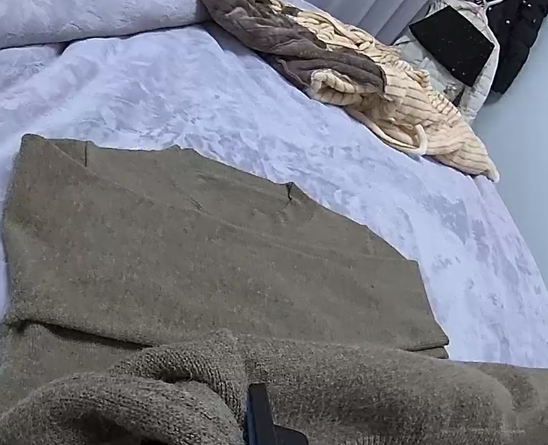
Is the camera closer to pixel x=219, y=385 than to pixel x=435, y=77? Yes.
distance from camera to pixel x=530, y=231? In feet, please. 5.1
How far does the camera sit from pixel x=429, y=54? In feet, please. 6.0
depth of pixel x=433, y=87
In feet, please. 6.1
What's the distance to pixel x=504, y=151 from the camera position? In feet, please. 5.8
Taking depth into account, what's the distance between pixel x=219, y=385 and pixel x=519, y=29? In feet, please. 7.3
